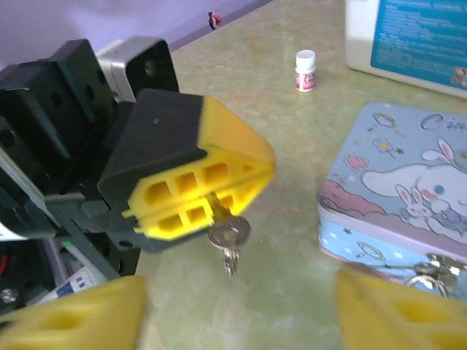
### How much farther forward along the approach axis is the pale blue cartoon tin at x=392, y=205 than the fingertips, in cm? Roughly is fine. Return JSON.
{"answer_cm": 9}

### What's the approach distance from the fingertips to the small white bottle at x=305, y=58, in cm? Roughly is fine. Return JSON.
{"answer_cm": 34}

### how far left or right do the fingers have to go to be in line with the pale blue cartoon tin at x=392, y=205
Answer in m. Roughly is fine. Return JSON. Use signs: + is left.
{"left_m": -0.10}

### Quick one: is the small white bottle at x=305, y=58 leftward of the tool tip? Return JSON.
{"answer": false}

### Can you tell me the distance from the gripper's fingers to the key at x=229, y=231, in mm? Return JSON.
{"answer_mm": 20}

